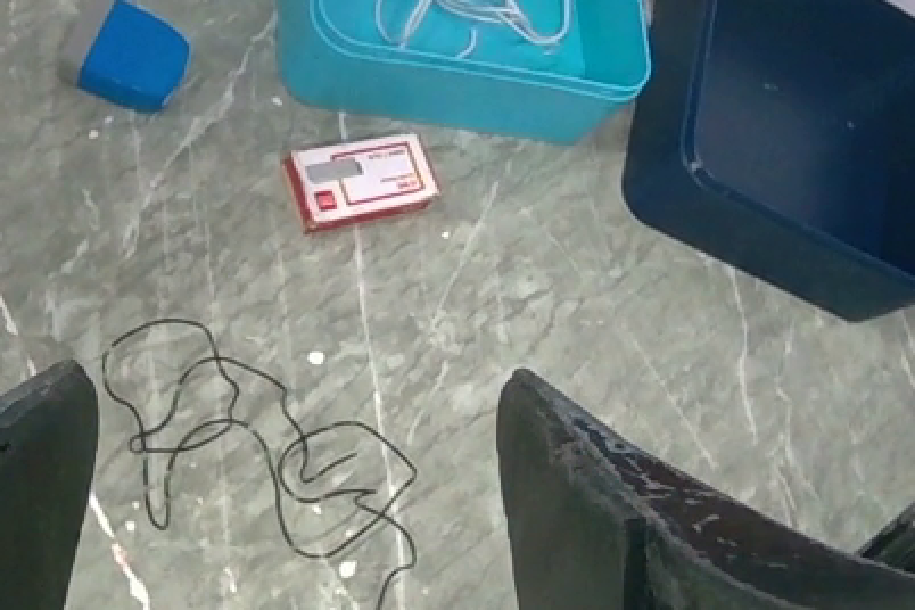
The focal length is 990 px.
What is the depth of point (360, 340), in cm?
46.7
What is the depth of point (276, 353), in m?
0.450
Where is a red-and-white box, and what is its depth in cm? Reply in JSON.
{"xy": [360, 180], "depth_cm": 47.6}
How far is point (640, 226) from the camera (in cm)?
54.7
